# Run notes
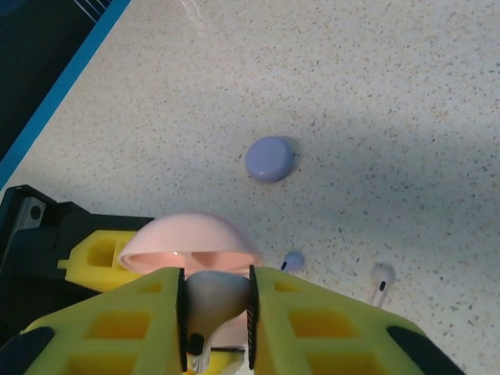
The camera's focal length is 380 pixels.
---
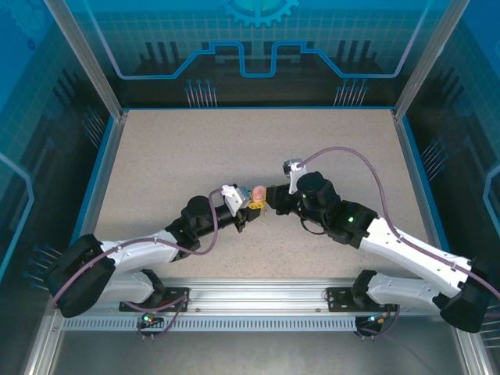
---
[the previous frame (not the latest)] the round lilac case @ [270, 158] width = 4.9 cm
